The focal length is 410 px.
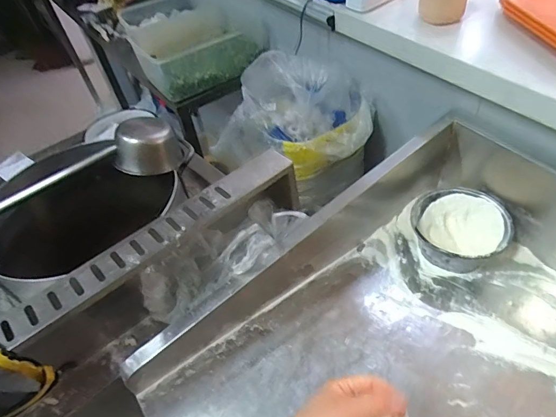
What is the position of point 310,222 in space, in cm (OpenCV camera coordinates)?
(5.4, 2.3, 66.2)

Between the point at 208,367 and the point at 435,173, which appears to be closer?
the point at 208,367

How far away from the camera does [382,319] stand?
2.143ft

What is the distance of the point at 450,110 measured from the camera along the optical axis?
0.736 m

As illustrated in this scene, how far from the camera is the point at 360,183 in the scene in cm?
68.3

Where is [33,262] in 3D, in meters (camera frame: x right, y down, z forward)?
(-0.481, 0.109, 0.832)

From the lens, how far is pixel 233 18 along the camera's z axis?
3.868ft

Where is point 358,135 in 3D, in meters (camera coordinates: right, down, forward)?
(0.172, -0.153, 0.869)

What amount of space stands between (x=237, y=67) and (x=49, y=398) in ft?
2.991

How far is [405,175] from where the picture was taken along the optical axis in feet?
2.376

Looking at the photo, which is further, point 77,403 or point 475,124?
point 475,124

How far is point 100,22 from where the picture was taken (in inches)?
61.28

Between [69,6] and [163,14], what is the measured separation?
0.796 meters

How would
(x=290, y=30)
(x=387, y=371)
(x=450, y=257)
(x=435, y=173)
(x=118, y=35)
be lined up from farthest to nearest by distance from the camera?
1. (x=118, y=35)
2. (x=290, y=30)
3. (x=435, y=173)
4. (x=450, y=257)
5. (x=387, y=371)

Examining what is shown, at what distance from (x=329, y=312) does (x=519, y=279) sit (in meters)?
0.342

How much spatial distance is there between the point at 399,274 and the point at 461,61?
0.374 m

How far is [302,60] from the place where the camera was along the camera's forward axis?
799 millimetres

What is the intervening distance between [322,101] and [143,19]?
796 mm

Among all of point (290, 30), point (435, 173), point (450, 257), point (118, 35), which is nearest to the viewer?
point (450, 257)

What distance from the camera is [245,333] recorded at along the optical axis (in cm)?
67.4

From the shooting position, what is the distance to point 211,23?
4.102 ft

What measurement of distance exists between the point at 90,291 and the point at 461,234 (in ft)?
2.018
